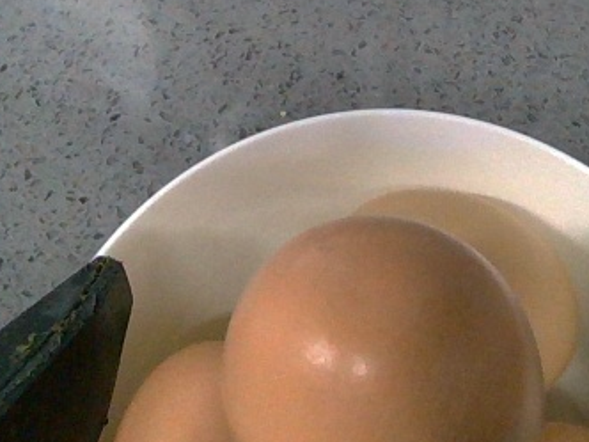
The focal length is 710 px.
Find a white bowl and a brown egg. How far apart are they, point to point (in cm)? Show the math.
White bowl: at (297, 176), depth ≈ 14.3 cm
Brown egg: at (384, 380), depth ≈ 8.0 cm
Offset across the image ≈ 2.3 cm
Depth offset = 14.3 − 8.0 = 6.3 cm
Distance = √(offset across the image² + depth offset²) = √(2.3² + 6.3²) = 6.7 cm
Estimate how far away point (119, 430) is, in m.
0.12
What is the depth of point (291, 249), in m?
0.09
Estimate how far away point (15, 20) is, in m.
0.23
